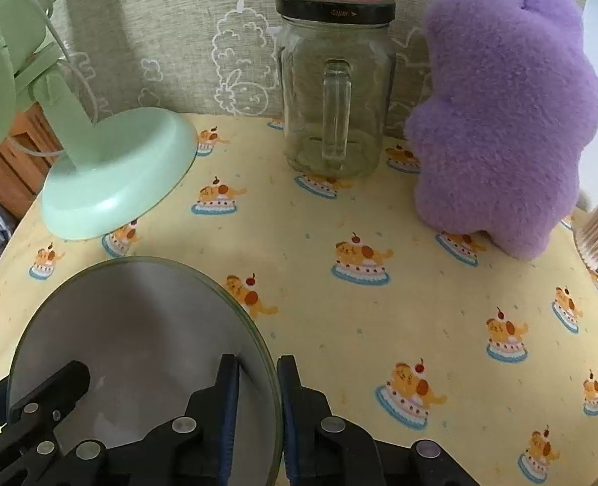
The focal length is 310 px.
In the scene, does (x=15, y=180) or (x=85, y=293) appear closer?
(x=85, y=293)

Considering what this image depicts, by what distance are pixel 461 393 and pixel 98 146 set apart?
1.128ft

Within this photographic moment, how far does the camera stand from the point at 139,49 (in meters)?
0.249

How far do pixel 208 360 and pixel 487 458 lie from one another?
0.574 feet

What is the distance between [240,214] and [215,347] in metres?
0.123

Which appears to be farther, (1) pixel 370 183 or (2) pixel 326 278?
(1) pixel 370 183

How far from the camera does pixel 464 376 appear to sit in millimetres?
158

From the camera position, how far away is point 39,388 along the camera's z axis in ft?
0.283

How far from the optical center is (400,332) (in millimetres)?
175

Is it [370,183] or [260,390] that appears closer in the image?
[260,390]

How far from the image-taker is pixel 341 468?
5.9 centimetres

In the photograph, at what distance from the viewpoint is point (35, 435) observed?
0.065m

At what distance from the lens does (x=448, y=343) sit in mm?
170

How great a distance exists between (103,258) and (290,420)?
199mm

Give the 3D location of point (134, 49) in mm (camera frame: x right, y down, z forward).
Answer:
(-161, -215, 248)

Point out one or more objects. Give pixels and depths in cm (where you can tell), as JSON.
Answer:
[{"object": "green desk fan", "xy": [97, 163], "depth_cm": 23.7}, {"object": "lidded glass jar mug", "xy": [333, 93]}, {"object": "purple plush toy", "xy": [505, 113]}]

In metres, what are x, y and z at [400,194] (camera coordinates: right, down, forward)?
(0.081, -0.040, 0.236)

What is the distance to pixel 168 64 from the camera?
0.266 metres
